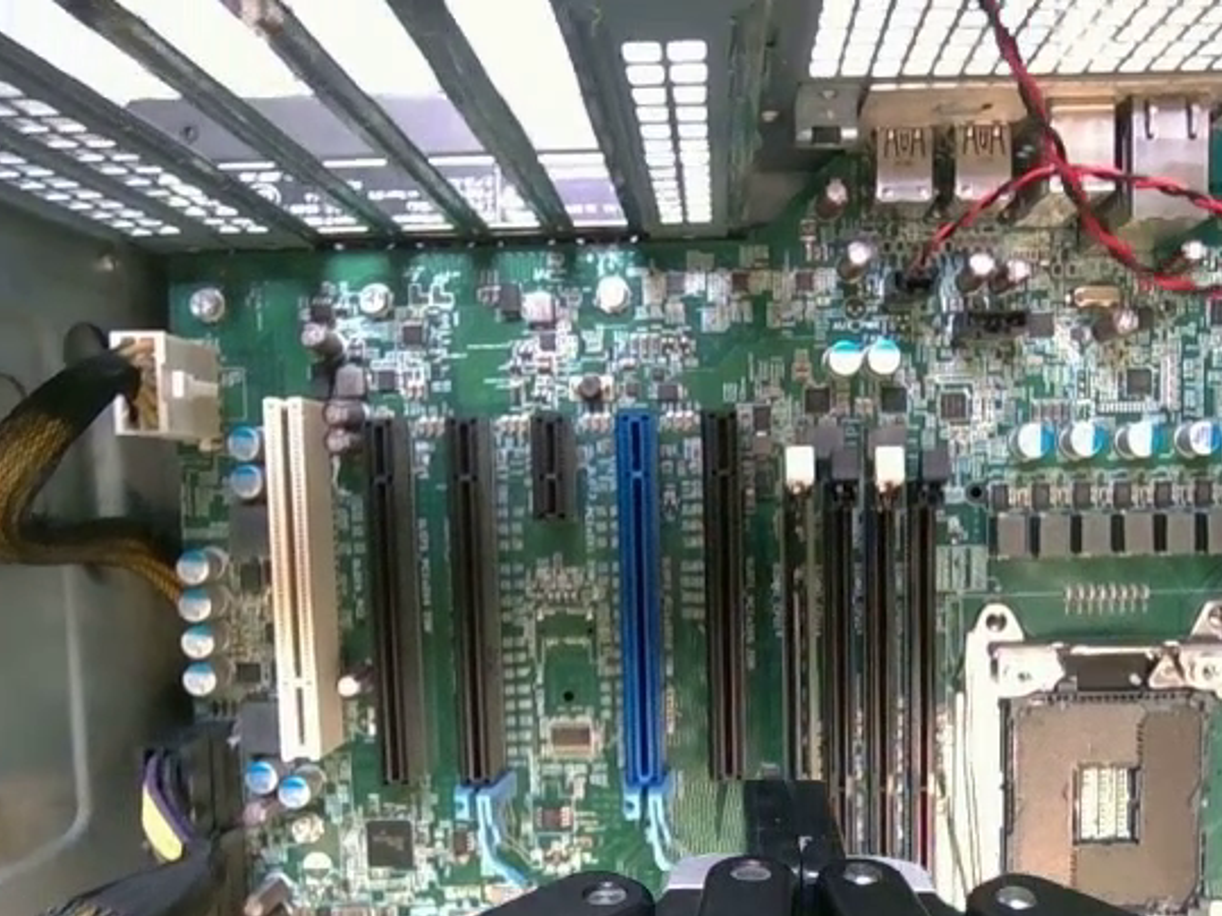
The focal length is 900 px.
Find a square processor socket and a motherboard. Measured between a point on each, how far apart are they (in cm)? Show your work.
Square processor socket: pixel (1105, 776), depth ≈ 22.4 cm
Motherboard: pixel (579, 538), depth ≈ 22.3 cm
Difference across the image ≈ 14.6 cm
Depth difference = 22.4 - 22.3 = 0.1 cm
Total distance = √(difference across the image² + depth difference²) = √(14.6² + 0.1²) = 14.6 cm
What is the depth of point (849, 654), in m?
0.221
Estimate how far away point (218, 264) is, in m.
0.218
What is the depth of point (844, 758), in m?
0.223
